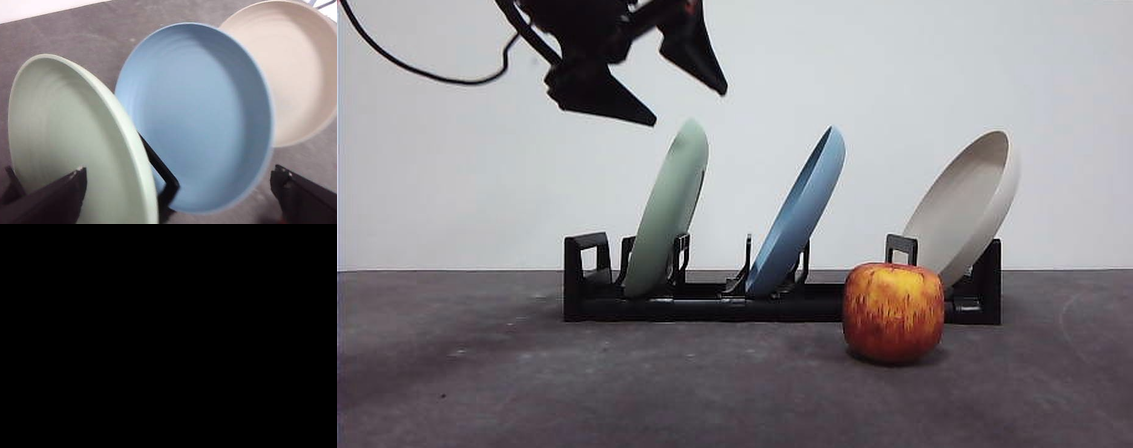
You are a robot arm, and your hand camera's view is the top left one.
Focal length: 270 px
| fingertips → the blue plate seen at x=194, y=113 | 18.5cm |
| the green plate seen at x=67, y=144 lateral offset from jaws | 10.3cm to the left |
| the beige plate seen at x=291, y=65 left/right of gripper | right |
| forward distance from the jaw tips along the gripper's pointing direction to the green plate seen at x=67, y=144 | 11.4cm |
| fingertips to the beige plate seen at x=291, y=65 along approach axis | 27.8cm |
